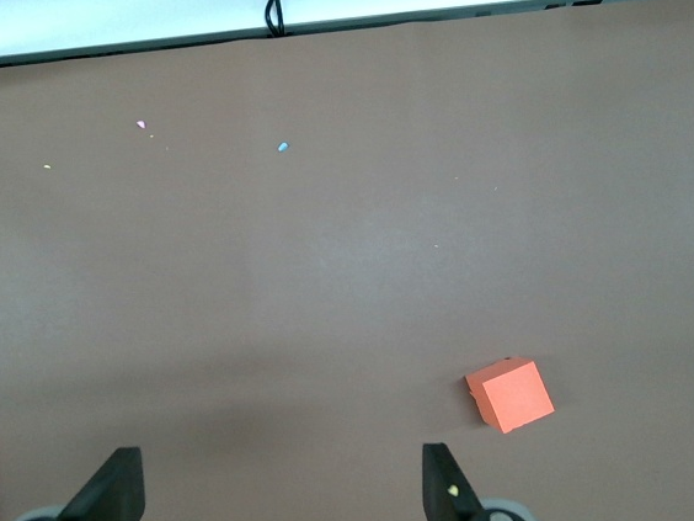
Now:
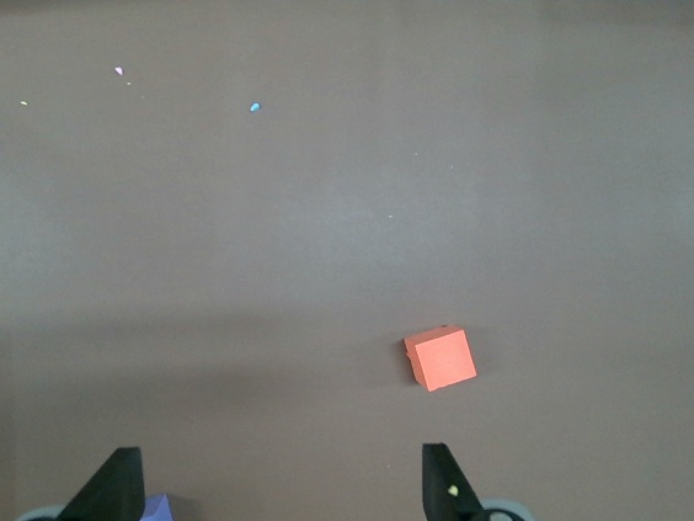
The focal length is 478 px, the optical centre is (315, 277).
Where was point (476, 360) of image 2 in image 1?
[552, 393]
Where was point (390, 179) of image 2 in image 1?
[432, 206]
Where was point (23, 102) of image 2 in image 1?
[47, 166]
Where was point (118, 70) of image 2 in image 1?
[141, 124]
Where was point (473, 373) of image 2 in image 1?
[550, 409]
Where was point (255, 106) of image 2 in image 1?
[283, 146]
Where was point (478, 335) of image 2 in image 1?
[548, 366]
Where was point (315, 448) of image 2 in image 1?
[381, 508]
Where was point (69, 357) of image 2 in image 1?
[107, 428]
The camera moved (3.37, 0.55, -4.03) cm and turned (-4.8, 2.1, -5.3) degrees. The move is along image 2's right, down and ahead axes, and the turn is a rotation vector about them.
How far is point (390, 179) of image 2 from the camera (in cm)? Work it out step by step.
Match in image 1: (432, 206)
Lens distortion: small
Corrected for the turn = (432, 206) rotated by (4.8, -2.1, 5.3) degrees = (423, 176)
Disparity in x = 423 - 390 = 33 px
Pixels from centre = 423 - 315 = 108 px
Depth = (focal length * move right - pixels from centre * move ahead) / disparity = (478 * 3.37 - 108 * (-4.03)) / 33 = (1610.86 - (-435.24)) / 33 = 2046.1 / 33 = 62.0 cm
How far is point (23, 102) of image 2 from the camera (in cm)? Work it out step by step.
Match in image 1: (47, 166)
Lens distortion: small
Corrected for the turn = (47, 166) rotated by (4.8, -2.1, 5.3) degrees = (30, 93)
Disparity in y = 93 - 102 = -9 px, too small to triangulate
Depth ~ 59.3 cm
